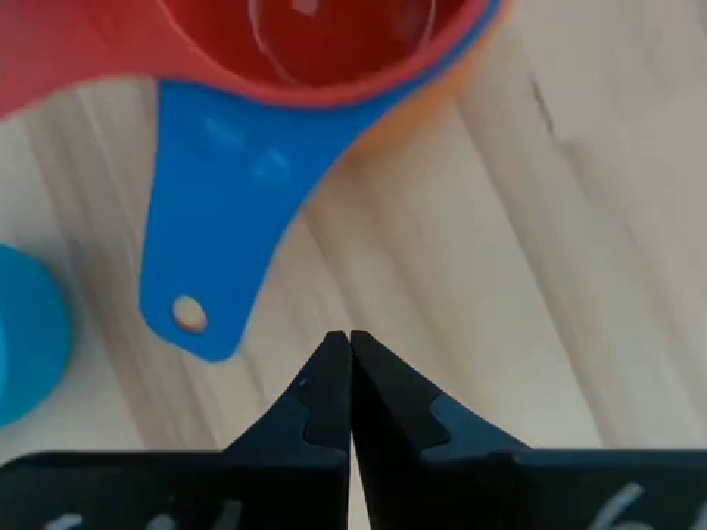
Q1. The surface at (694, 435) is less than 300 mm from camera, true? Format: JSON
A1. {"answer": true}

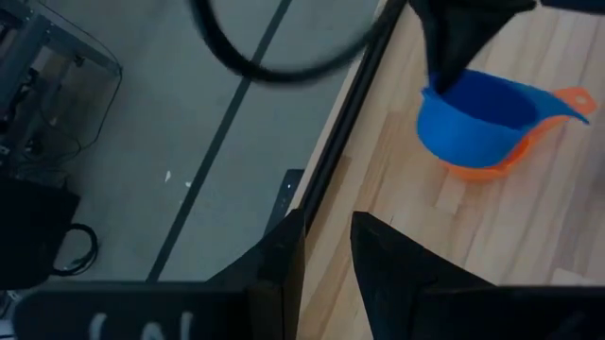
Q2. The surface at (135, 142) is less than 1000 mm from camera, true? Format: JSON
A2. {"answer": false}

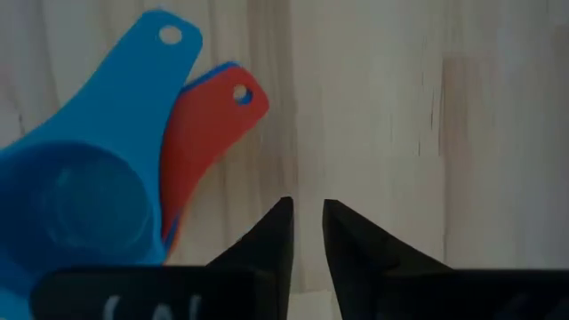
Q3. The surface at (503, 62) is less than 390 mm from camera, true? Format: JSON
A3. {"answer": true}

